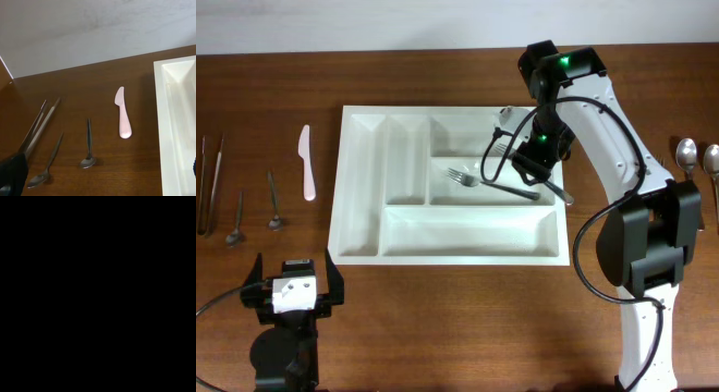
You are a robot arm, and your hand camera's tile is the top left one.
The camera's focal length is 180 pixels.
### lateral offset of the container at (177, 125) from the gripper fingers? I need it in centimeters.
Centering the tool tip on the container at (177, 125) calls for a sideways translation of 11.2 cm right.

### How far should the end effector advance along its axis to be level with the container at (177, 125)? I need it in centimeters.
The approach-axis offset between the TCP and the container at (177, 125) is 18.2 cm.

